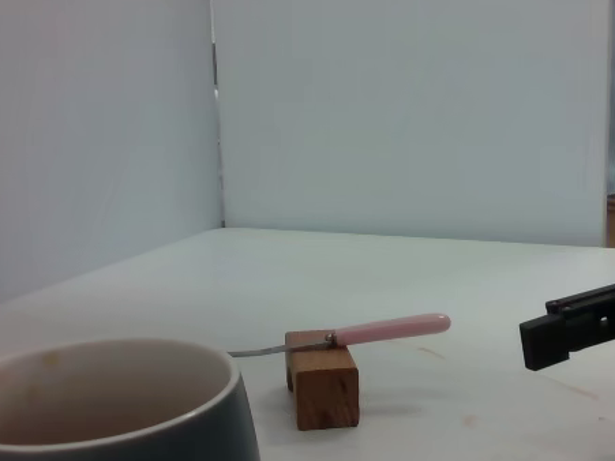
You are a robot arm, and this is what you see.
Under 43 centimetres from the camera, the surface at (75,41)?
no

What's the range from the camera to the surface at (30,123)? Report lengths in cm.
about 67.9 centimetres

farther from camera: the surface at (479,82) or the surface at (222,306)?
the surface at (479,82)

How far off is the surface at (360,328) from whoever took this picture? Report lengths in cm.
about 43.0 centimetres

